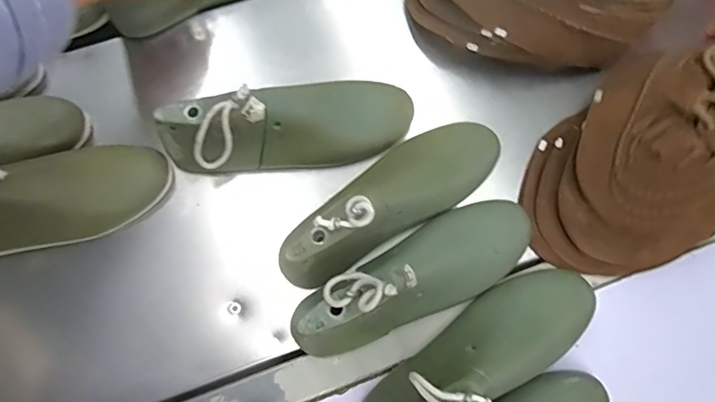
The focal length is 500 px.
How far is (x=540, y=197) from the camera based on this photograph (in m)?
0.519

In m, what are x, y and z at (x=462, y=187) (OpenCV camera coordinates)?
(0.104, -0.013, 0.499)

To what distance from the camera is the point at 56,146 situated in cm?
49.8

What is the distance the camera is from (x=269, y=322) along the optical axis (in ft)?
1.596

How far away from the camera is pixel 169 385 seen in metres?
0.466

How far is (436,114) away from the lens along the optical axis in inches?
22.40

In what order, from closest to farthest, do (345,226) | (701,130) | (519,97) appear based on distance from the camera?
(345,226), (701,130), (519,97)

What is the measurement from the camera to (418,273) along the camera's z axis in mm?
432

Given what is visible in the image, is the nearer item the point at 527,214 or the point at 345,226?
the point at 345,226

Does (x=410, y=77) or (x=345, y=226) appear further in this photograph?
(x=410, y=77)

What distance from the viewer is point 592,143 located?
1.622ft

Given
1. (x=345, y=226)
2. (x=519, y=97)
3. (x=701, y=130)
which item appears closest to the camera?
(x=345, y=226)

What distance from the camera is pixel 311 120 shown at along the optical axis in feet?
1.586

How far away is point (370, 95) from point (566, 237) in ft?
0.799

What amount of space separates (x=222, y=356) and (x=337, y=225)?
0.583 ft

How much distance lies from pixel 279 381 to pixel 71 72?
40.3cm

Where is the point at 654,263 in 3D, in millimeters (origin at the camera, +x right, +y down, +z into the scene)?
(294, 62, 501)

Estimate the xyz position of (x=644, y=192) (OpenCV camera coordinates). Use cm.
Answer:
(26.9, -0.8, 47.5)

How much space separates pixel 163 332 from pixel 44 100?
0.893 feet

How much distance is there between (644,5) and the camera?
0.519m

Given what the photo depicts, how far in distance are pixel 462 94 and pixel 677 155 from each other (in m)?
0.217

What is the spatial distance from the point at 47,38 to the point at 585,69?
0.540 meters

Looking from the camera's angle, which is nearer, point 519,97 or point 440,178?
point 440,178
